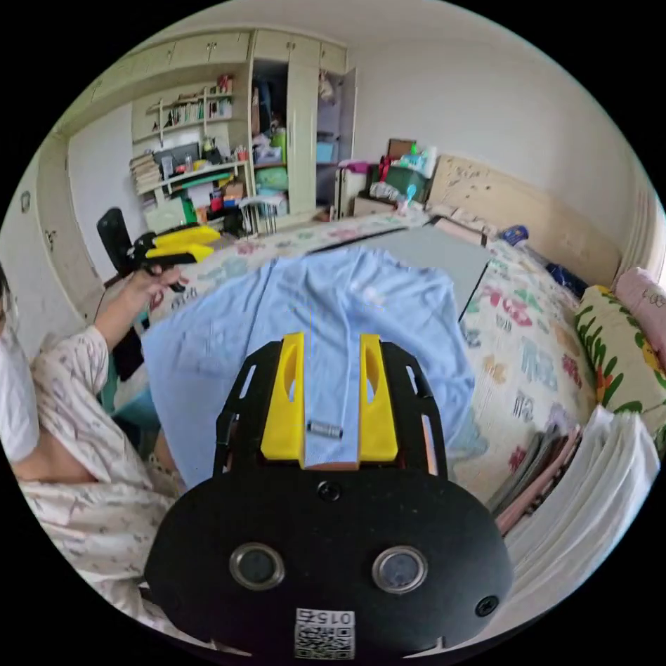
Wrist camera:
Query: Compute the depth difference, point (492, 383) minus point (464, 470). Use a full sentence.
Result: Along the optical axis, point (492, 383) lies beyond point (464, 470) by 12 cm.
